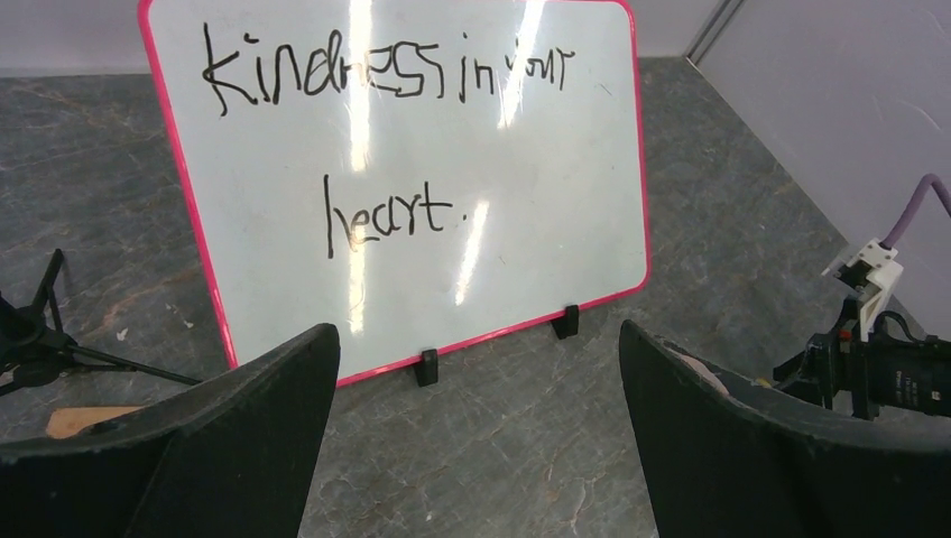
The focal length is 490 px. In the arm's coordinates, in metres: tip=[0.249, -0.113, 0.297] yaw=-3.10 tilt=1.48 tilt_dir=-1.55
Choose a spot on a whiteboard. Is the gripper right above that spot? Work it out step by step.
Whiteboard: pixel (404, 133)
Going straight down, the gripper lands at: (390, 491)
Error right in the image ≈ -0.027 m, ignoring height (the point only appears right of the landing spot because of the viewpoint)
Error up in the image ≈ 0.238 m
Image right, in the arm's axes = (cos(yaw), sin(yaw)) = (cos(-3.10), sin(-3.10)) = (-0.999, -0.042)
Image up, in the arm's axes = (-sin(yaw), cos(yaw)) = (0.042, -0.999)
Move = error right × image right + error up × image up = -0.027 × (-0.999, -0.042) + 0.238 × (0.042, -0.999) = (0.037, -0.237) m
New position = tip + move = (0.249, -0.113) + (0.037, -0.237) = (0.286, -0.350) m
Distance to move = √(0.037² + (-0.237)²) = 0.240 m
Lined up (within 0.02 m)? 0.240 ≥ 0.02, so no
